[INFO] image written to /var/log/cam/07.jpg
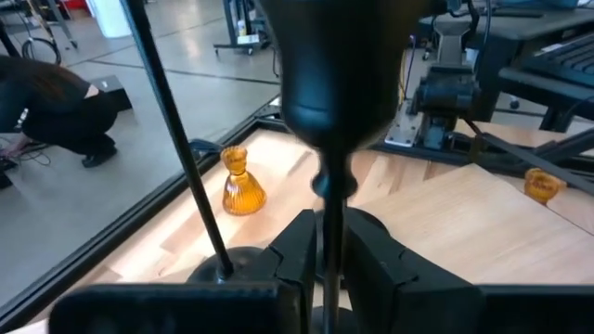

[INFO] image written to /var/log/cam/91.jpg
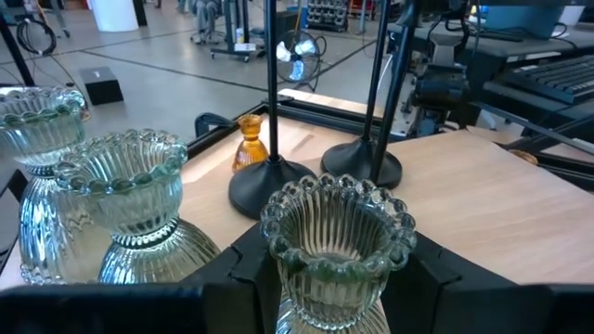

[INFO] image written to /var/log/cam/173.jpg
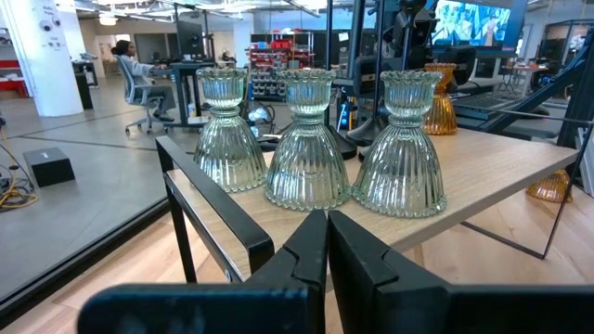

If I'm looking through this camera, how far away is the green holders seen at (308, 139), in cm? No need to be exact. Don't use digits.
twenty centimetres
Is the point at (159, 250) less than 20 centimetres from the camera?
no
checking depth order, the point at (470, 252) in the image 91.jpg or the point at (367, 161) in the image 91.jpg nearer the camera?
the point at (470, 252) in the image 91.jpg
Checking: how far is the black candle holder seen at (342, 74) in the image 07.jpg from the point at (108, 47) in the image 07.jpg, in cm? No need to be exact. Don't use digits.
five hundred thirty-seven centimetres
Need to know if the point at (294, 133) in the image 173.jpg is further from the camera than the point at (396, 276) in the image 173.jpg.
yes
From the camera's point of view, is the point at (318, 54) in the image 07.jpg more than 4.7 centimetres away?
yes
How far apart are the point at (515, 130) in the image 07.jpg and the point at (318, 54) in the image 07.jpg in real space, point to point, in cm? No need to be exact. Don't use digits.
sixty-nine centimetres
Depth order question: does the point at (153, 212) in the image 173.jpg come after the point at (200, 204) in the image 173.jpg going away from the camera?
yes
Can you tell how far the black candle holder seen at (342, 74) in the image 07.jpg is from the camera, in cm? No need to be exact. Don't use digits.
seven centimetres
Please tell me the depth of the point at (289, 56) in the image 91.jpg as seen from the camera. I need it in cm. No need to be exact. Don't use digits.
three hundred fifty-two centimetres
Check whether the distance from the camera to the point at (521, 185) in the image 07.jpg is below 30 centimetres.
no
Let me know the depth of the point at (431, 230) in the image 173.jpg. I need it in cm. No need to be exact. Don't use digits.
eighteen centimetres
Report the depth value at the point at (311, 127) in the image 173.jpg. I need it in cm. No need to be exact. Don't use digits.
twenty centimetres
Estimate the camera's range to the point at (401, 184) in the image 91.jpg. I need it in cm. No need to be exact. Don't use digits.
twenty-six centimetres
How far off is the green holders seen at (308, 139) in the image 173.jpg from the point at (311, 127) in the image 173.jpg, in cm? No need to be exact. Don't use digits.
one centimetre
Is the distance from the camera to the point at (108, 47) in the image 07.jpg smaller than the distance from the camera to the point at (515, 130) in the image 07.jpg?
no
